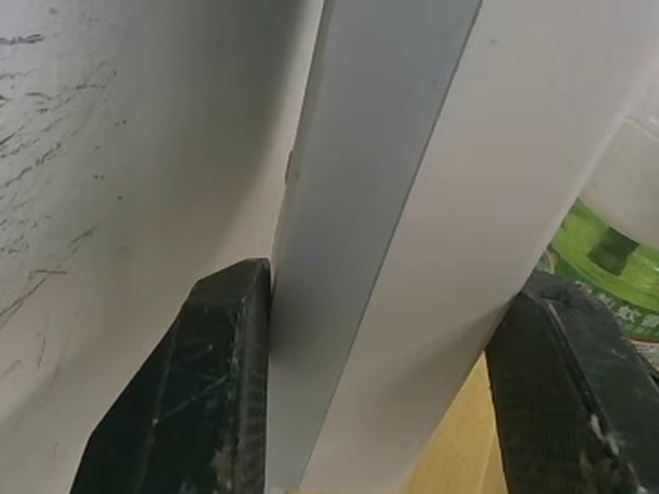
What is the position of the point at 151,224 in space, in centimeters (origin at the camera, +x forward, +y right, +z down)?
(11.8, -3.0, -0.4)

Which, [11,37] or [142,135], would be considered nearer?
[11,37]

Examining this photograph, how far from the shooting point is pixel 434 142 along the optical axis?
0.234 feet

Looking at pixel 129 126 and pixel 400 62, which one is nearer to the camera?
pixel 400 62

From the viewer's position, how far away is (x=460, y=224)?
0.252 feet

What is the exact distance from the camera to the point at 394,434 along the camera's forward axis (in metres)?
0.106

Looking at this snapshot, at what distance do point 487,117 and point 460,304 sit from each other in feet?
0.082

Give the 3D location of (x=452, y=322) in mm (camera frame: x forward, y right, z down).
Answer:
(87, 15, 9)

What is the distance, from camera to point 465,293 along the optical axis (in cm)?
8.4

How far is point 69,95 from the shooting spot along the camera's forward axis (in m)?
0.083

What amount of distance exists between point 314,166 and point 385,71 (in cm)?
1.3

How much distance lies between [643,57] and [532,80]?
0.034ft

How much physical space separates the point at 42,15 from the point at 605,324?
68 millimetres

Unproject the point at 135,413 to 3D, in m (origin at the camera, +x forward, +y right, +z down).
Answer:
(0.067, -0.018, 0.015)

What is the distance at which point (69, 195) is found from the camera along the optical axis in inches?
3.68

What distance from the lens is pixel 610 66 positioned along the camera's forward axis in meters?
0.067

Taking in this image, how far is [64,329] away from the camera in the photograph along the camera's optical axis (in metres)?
0.108

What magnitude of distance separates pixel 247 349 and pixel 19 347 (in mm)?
43

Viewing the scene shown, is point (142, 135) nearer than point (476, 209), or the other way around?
point (476, 209)

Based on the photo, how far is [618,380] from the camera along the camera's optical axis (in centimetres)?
6.9
